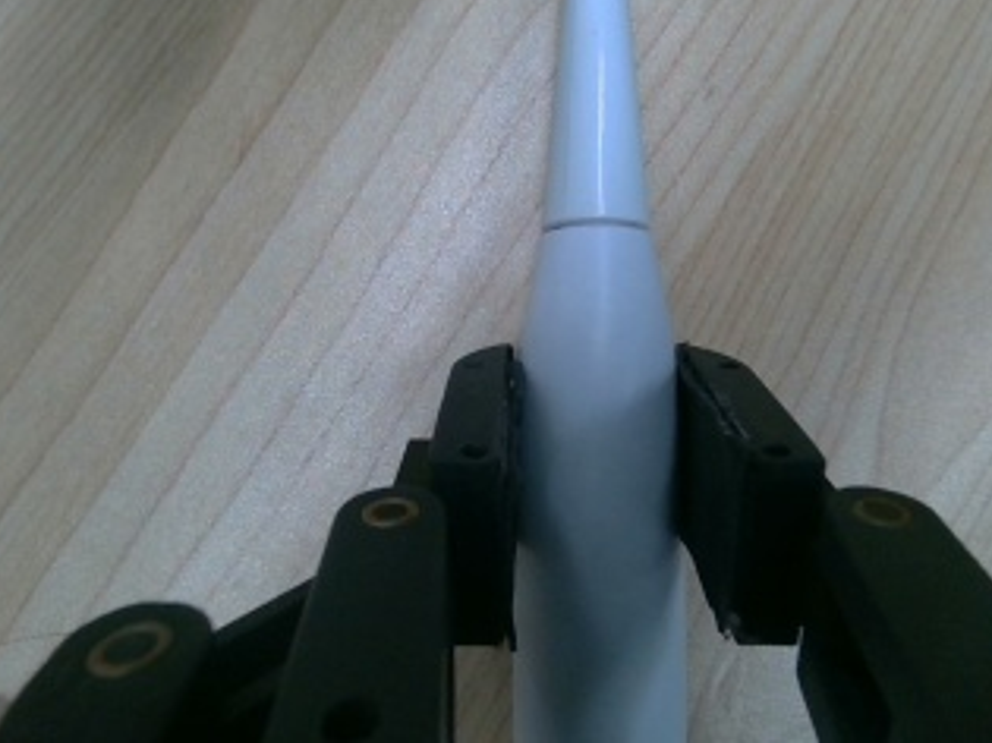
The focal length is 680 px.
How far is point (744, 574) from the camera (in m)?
0.075
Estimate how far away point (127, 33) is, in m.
0.109
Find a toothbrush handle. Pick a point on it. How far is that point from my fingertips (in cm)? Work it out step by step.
Where the fingertips would meet: pixel (585, 404), depth ≈ 11.2 cm
Toothbrush handle: pixel (596, 445), depth ≈ 8.5 cm
Ahead = object depth - fingertip depth = 8.5 - 11.2 = -2.7 cm
Right of the fingertips ≈ -0.1 cm
Down from the fingertips ≈ 0.4 cm
Distance = √(ahead² + right² + down²) = √((-2.7)² + (-0.1)² + 0.4²) = 2.7 cm
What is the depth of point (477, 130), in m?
0.111
